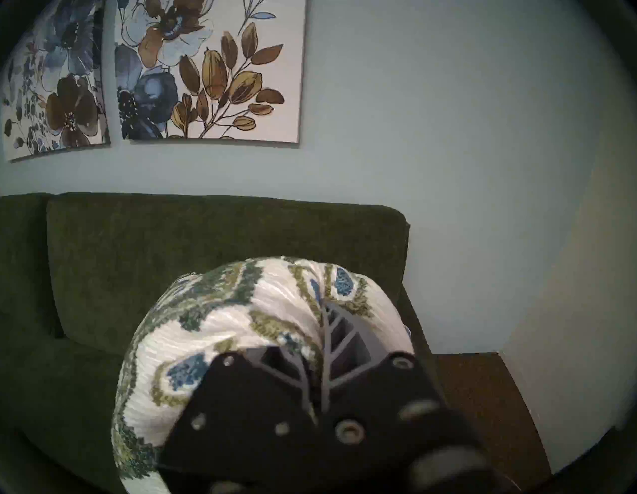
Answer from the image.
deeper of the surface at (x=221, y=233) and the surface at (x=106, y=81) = the surface at (x=106, y=81)
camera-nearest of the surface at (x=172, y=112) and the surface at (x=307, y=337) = the surface at (x=307, y=337)
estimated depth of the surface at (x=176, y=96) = 0.662 metres
